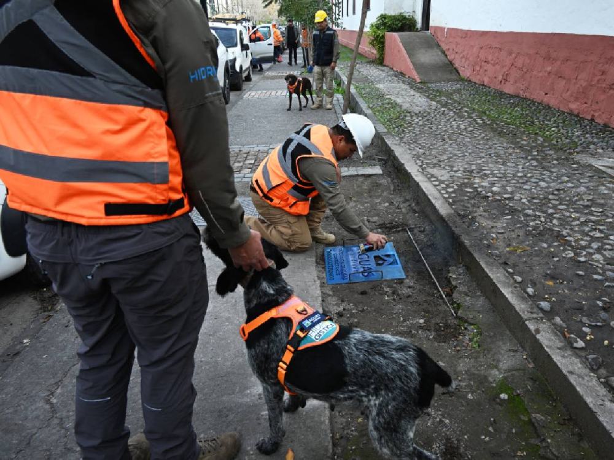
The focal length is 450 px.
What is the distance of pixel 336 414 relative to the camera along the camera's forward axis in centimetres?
280

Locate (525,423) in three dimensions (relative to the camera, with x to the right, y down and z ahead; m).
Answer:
(1.29, 1.14, 2.64)

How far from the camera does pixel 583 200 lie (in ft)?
16.5

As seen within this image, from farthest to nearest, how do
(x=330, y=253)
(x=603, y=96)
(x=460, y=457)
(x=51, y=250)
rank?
(x=603, y=96) > (x=330, y=253) > (x=460, y=457) > (x=51, y=250)

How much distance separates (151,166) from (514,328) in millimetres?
2914

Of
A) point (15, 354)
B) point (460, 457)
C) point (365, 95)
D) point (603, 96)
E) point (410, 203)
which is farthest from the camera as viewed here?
point (365, 95)

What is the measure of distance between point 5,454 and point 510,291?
11.5ft

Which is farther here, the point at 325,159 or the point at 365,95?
the point at 365,95

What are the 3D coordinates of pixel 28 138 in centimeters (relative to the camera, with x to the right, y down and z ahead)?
(-91, -30, 146)

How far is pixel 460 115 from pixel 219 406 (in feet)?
28.0

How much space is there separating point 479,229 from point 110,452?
383 cm

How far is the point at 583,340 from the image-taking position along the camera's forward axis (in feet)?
9.87

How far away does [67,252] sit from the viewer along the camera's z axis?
1563 millimetres

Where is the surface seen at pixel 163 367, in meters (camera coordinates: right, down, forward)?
(-0.57, 0.55, 1.78)

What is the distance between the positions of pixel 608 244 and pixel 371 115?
633cm

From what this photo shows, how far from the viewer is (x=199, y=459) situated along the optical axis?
7.36 ft

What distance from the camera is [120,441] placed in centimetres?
200

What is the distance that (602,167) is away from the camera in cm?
596

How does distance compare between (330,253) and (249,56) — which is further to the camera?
(249,56)

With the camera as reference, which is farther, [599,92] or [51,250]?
[599,92]

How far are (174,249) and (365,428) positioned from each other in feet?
5.68

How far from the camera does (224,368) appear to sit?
3.06 meters

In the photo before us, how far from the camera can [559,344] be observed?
2.93 meters
